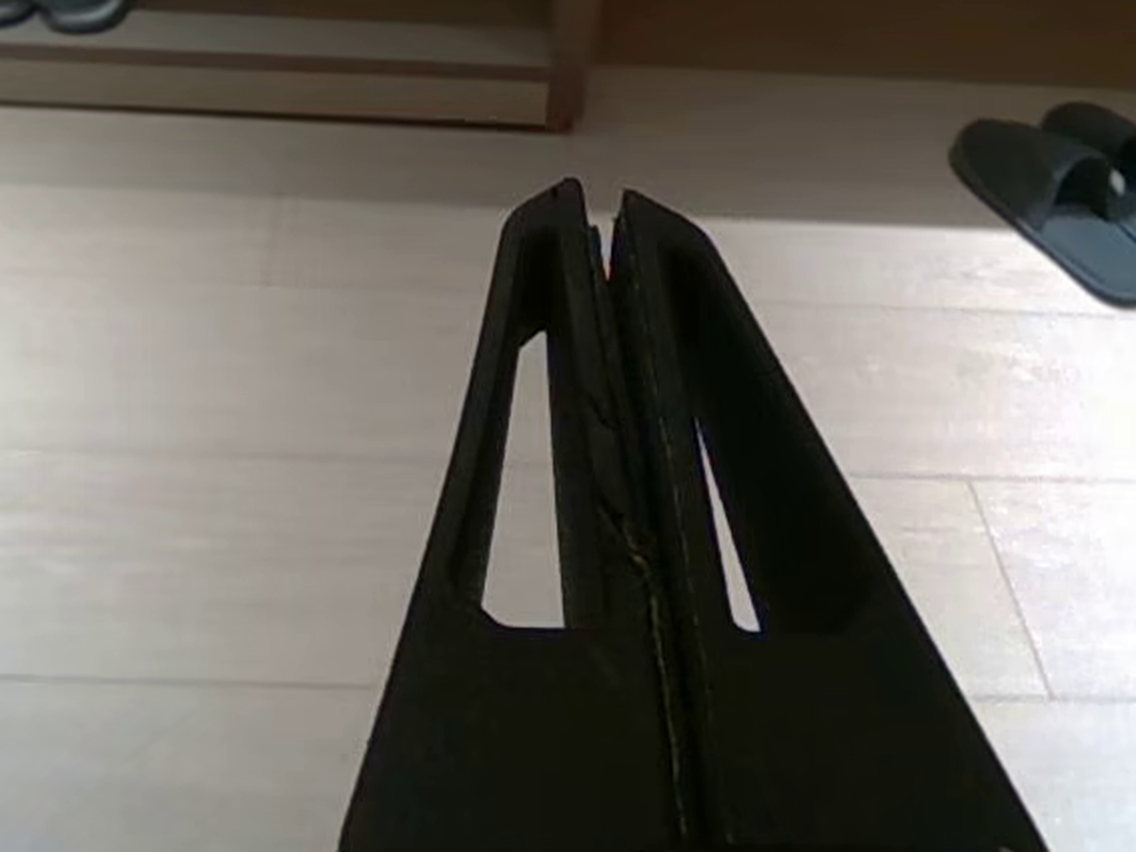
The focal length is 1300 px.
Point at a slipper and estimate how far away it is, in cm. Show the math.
Position in the image: (1026, 169)
Edges: (1034, 245), (1106, 161)
Size in the image = √((1106 − 1034)² + (245 − 161)²) = 111 px
Physical size ≈ 10.9 cm
Distance = focal length × physical size ÷ size in the image = 1300 × 10.9 ÷ 111 = 127.7 cm
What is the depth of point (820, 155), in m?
1.34
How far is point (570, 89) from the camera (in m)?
1.31
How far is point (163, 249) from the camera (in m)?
1.16
